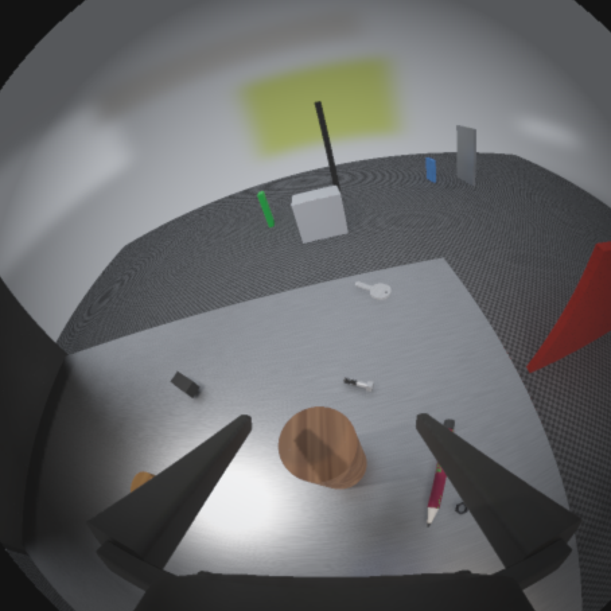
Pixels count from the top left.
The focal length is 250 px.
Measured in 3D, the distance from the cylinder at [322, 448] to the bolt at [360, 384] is 0.108 meters.
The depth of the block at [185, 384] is 0.267 meters.
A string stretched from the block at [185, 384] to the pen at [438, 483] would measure 0.281 meters.
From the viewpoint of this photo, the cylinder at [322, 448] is 0.121 meters away.
